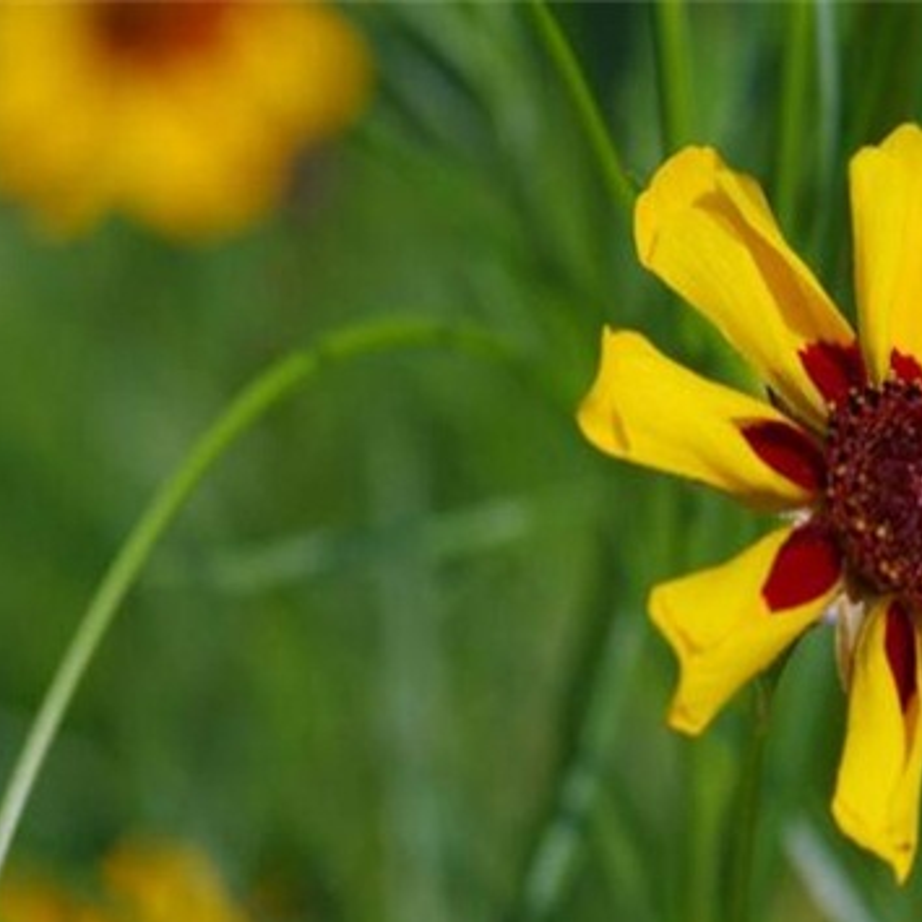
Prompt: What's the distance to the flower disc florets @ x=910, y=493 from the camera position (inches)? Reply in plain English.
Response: Measured from the camera, the flower disc florets @ x=910, y=493 is 8.9 in away.

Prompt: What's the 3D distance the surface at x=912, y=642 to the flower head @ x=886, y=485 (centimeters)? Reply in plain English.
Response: A straight line from the surface at x=912, y=642 to the flower head @ x=886, y=485 would be 0.8 cm long.

